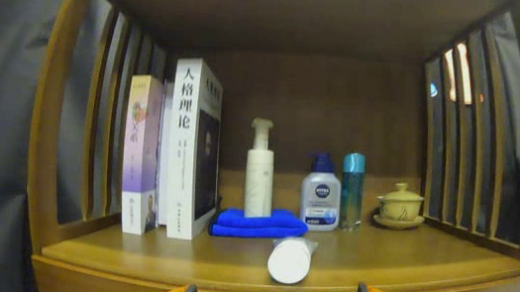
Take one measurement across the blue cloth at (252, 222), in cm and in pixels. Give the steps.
True size ≈ 12.6 cm
Edges: (215, 222), (304, 224)
Apparent size = √((304 - 215)² + (224 - 222)²) = 89 px
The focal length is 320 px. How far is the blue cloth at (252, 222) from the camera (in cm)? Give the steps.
Distance = focal length × true size / apparent size = 320 × 12.6 / 89 = 45.3 cm
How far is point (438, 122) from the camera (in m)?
0.576
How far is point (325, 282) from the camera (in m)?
0.272
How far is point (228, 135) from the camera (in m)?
0.606
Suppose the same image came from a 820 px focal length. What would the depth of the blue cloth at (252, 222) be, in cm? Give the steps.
Distance = focal length × true size / apparent size = 820 × 12.6 / 89 = 116.1 cm
